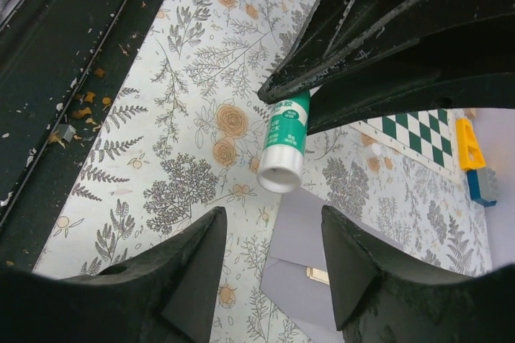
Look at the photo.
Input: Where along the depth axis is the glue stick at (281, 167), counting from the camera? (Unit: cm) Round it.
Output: Approx. 13 centimetres.
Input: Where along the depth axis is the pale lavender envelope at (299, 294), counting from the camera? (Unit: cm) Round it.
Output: Approx. 33 centimetres.
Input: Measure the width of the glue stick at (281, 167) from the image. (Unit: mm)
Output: Approx. 17 millimetres.
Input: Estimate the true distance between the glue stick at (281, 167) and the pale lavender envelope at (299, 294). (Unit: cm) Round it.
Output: Approx. 25 centimetres.
